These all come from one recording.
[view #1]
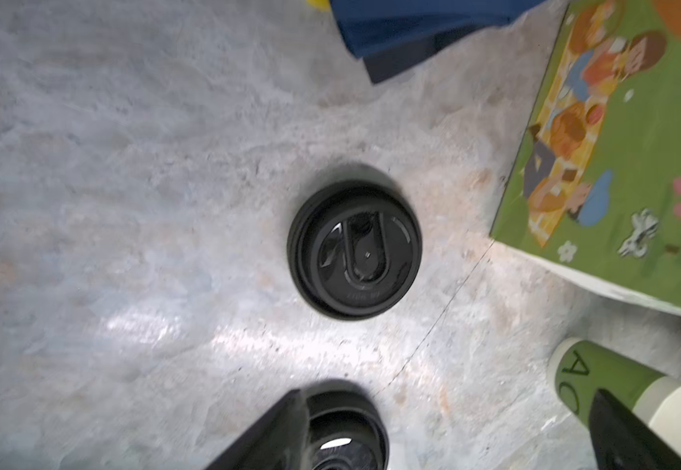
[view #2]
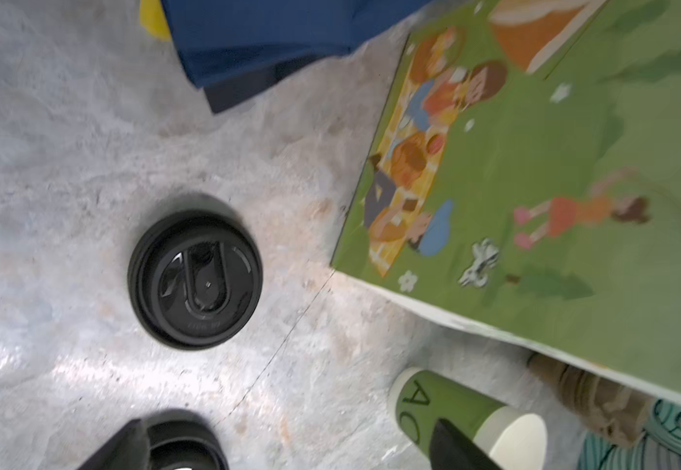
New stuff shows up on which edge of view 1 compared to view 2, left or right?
Left.

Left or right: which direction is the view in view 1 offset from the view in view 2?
Left.

